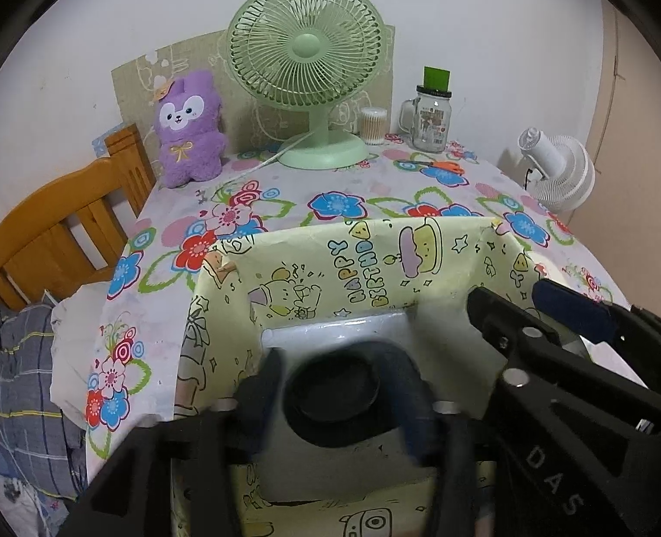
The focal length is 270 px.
| distance between the spot at pixel (x=232, y=344) and the yellow patterned box at (x=364, y=260) | 0.093 meters |
| distance between the spot at pixel (x=379, y=402) and the black round lid at (x=333, y=391) | 0.021 meters |
| distance between the spot at pixel (x=467, y=422) and the spot at pixel (x=196, y=227) | 0.358 meters |
